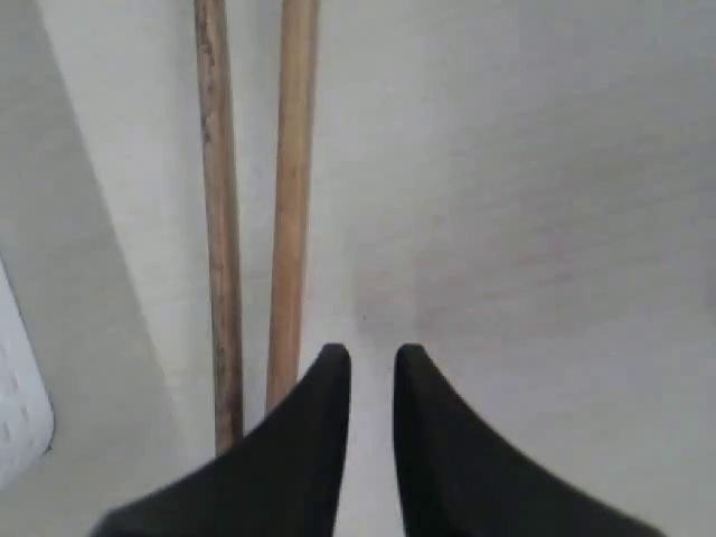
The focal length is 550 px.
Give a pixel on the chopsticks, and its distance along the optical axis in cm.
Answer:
[293, 201], 14.2 cm

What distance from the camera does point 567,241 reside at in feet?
0.46

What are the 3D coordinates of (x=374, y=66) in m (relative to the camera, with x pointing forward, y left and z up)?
(0.137, -0.004, 0.044)

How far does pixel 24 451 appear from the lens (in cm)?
14.9

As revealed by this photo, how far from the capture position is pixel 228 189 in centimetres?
14.5

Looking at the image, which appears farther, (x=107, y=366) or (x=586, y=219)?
(x=107, y=366)

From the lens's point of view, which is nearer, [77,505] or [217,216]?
[217,216]

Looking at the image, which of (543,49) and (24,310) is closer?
(543,49)

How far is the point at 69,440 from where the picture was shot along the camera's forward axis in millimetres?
164

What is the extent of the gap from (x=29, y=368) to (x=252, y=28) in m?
0.11

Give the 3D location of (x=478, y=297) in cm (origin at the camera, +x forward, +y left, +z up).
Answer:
(14.4, -3.1, -1.3)

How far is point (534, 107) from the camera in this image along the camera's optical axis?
0.14 meters

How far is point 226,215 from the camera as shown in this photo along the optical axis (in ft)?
0.48

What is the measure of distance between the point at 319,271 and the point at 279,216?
0.71 inches

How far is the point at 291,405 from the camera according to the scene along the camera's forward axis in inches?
3.47

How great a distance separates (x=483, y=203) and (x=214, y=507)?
101 mm

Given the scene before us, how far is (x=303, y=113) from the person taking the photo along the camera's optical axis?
0.14m

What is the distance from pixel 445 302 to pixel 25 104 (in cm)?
12.3
